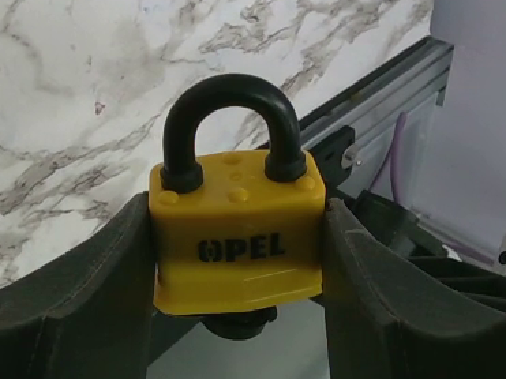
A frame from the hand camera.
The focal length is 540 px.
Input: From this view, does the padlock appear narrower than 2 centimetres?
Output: no
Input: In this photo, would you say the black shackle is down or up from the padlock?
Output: up
